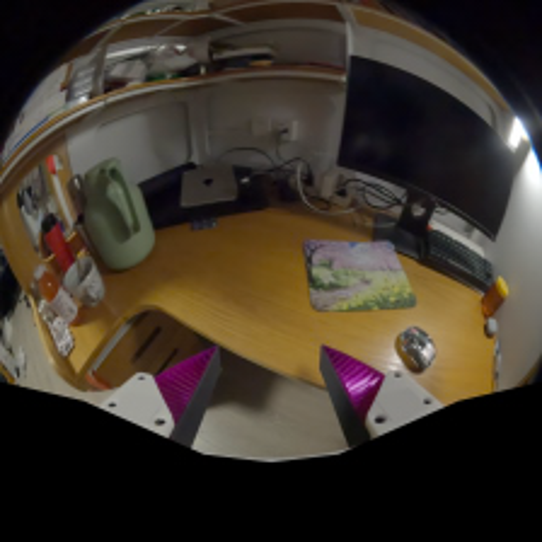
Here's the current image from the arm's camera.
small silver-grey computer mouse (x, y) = (417,349)
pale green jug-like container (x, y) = (114,214)
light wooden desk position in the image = (231,272)
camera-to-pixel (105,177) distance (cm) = 27.1
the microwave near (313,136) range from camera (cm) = Not found
